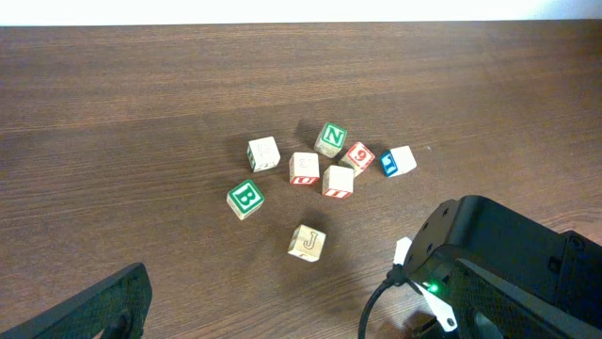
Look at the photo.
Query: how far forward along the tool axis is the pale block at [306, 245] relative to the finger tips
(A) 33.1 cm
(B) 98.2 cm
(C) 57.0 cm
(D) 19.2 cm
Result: D
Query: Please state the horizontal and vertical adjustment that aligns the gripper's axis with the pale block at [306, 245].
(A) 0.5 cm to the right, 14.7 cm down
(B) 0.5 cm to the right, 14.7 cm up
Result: A
